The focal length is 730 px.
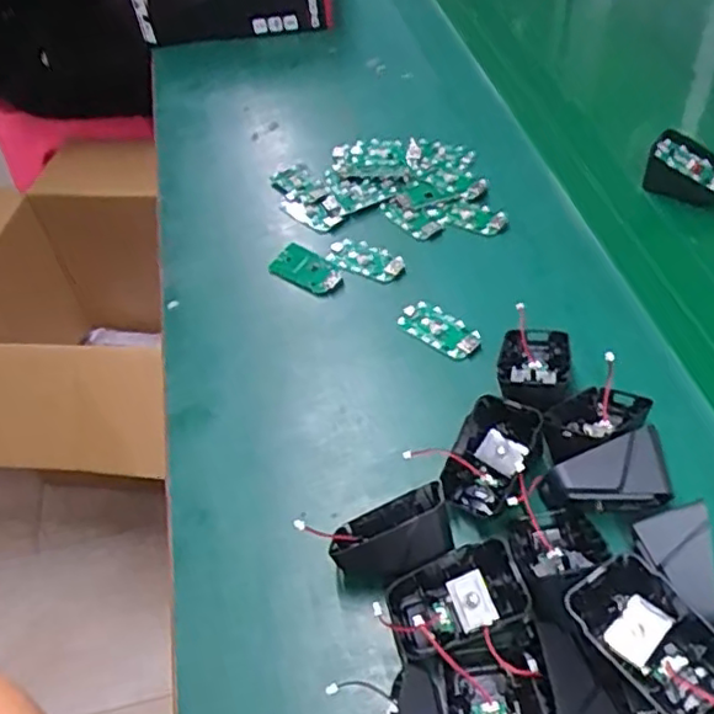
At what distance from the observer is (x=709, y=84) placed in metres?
1.630

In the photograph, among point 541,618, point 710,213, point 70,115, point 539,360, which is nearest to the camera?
point 541,618

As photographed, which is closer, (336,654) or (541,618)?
(541,618)

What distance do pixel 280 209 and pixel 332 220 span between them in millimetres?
58

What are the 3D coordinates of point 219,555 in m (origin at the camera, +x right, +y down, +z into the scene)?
(-0.080, 0.116, 0.424)

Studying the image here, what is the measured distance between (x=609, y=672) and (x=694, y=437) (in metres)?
0.179

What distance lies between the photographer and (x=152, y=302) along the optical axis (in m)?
1.478

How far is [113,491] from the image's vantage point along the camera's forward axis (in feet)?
4.295

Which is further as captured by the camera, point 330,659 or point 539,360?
point 539,360

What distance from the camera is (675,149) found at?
0.613 meters

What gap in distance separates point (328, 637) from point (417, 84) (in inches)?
23.59

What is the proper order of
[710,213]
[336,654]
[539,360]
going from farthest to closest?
[710,213] → [539,360] → [336,654]

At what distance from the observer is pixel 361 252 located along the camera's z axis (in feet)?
1.963

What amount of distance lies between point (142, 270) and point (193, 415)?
96.2 centimetres

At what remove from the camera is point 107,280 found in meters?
1.420

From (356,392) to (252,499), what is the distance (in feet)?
0.348

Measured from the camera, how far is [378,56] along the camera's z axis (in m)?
0.847

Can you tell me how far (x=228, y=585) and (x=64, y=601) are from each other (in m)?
1.023

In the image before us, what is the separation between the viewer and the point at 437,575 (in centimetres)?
38.9

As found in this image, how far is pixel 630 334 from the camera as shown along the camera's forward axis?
525mm

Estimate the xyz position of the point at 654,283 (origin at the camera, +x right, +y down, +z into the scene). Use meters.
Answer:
(0.225, -0.055, 0.551)

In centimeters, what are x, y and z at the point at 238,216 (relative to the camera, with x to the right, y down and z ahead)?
(-10.7, -12.6, 65.5)

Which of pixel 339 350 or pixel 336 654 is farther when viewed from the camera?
pixel 339 350
